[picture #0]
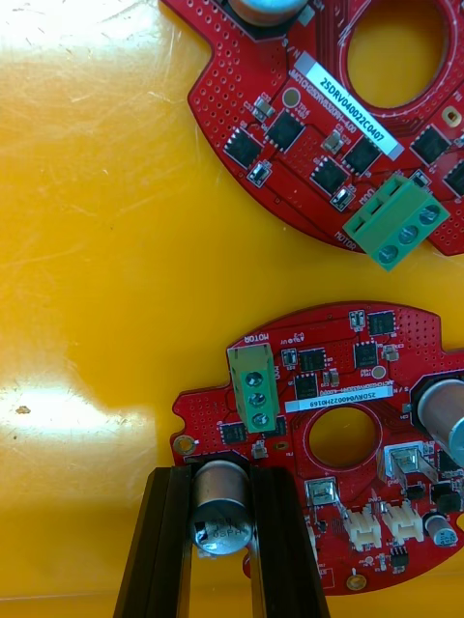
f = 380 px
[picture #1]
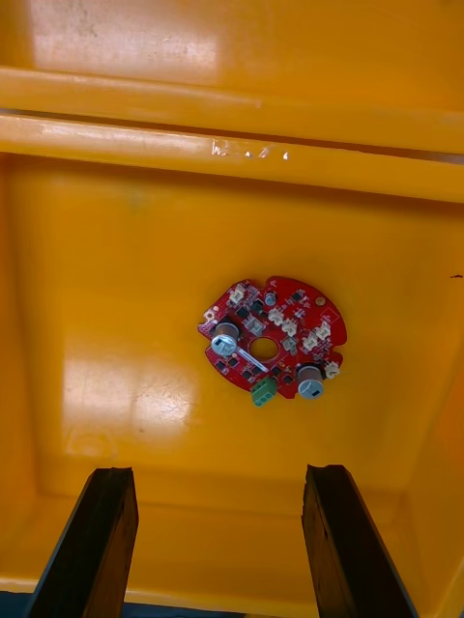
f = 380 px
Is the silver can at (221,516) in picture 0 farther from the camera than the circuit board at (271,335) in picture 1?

No.

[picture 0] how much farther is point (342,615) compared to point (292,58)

5.8 cm.

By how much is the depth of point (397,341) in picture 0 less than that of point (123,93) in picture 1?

5.3 cm.

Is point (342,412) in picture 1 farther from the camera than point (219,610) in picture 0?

Yes.

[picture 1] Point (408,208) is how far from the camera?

22.3 cm.

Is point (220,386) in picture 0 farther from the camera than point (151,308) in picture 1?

No.

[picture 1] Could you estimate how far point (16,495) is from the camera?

29.2 cm.

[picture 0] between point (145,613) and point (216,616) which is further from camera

Point (216,616).

